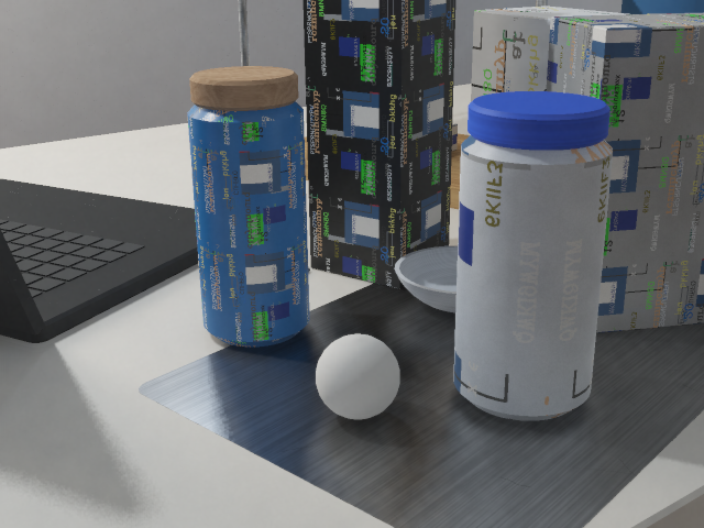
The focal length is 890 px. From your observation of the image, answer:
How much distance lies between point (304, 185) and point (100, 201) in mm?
304

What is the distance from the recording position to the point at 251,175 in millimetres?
457

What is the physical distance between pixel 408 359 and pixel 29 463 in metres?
0.197

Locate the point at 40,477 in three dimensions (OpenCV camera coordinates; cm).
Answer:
(-13.3, 9.1, 38.0)

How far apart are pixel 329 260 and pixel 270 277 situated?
0.125 meters

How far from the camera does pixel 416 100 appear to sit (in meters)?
0.546

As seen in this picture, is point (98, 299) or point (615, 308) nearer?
point (615, 308)

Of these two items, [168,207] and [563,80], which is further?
[168,207]

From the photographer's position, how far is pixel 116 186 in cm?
81.9

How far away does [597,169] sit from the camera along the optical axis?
379mm

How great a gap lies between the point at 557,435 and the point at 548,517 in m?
0.063

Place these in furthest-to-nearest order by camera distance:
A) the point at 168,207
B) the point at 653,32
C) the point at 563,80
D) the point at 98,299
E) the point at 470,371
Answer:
the point at 168,207 → the point at 98,299 → the point at 563,80 → the point at 653,32 → the point at 470,371

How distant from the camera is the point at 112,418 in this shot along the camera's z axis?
42.6 cm

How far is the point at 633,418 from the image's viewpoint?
420mm

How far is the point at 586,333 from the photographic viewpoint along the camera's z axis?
1.337 feet

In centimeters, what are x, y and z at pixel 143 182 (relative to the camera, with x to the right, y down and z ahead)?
(-19.4, -7.6, 83.2)

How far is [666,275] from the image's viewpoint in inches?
19.81

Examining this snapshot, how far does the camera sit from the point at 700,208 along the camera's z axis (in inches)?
19.39

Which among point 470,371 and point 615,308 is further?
point 615,308

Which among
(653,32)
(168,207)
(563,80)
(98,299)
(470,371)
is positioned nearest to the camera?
(470,371)

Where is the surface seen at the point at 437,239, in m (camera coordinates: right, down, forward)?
(0.058, -0.017, 0.604)

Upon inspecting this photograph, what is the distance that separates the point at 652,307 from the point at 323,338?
0.188 m

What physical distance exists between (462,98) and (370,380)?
886mm
